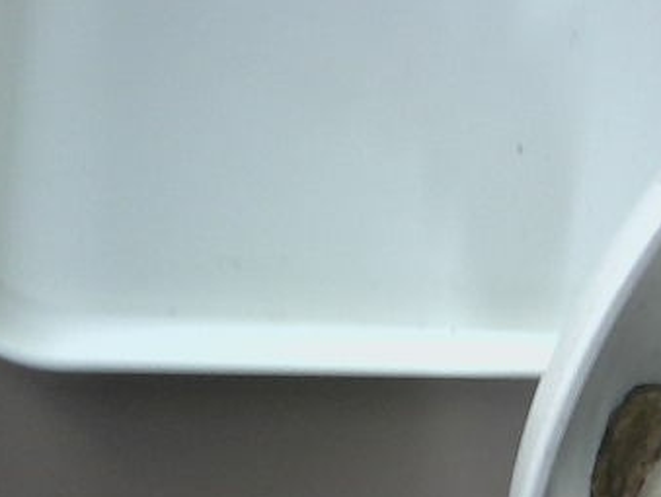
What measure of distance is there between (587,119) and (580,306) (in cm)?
12.7

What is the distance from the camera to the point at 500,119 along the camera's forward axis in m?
0.24

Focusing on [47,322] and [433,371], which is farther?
[433,371]

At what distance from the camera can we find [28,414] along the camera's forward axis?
21.6 centimetres

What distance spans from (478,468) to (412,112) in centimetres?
10.6

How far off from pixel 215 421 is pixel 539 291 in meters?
0.10

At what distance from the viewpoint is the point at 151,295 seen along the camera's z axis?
218mm

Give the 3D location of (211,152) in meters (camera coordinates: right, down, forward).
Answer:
(-0.028, -0.022, 0.217)

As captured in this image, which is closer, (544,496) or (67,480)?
(544,496)

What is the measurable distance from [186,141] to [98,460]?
0.260ft

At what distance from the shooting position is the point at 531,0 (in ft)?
0.78

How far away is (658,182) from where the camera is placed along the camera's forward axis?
13.3 centimetres

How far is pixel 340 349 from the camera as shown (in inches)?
9.34

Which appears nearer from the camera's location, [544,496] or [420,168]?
[544,496]

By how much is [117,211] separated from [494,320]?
106 millimetres

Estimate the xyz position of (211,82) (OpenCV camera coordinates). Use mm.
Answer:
(-27, -38, 214)

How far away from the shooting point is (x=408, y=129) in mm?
232

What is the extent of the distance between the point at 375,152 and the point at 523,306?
0.211ft

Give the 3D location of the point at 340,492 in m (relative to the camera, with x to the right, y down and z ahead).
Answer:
(0.003, 0.067, 0.247)

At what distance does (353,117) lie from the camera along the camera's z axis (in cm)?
22.7

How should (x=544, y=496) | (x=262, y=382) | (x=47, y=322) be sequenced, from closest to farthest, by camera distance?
1. (x=544, y=496)
2. (x=47, y=322)
3. (x=262, y=382)

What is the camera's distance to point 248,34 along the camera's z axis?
0.706 feet

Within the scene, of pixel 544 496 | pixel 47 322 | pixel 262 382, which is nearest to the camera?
pixel 544 496
